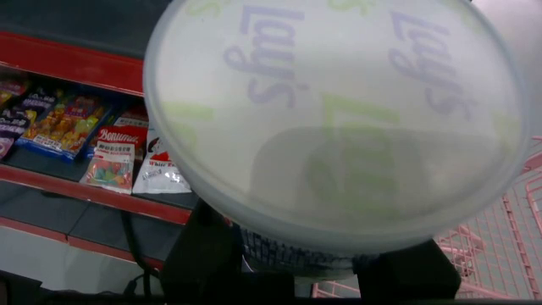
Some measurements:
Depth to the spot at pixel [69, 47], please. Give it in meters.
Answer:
~0.309 meters
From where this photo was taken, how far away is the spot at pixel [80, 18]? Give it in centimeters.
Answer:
~33.7 centimeters
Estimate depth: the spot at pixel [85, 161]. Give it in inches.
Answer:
~26.8 inches
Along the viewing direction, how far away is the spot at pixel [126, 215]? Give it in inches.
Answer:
~39.7 inches
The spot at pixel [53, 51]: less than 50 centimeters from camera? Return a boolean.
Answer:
true
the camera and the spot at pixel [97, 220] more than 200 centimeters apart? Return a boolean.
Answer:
false
